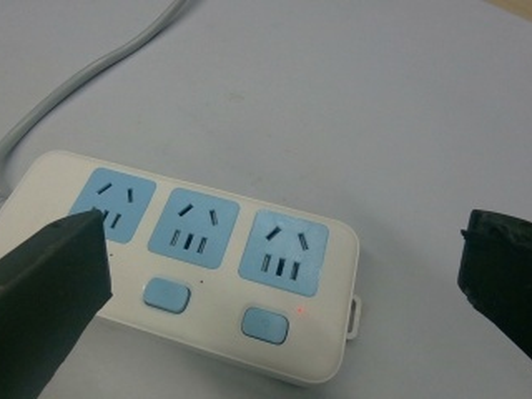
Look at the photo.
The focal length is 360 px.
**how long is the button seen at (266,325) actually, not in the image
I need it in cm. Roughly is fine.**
2

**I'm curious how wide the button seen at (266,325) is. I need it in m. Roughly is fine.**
0.01

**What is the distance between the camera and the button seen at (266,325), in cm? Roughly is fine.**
14

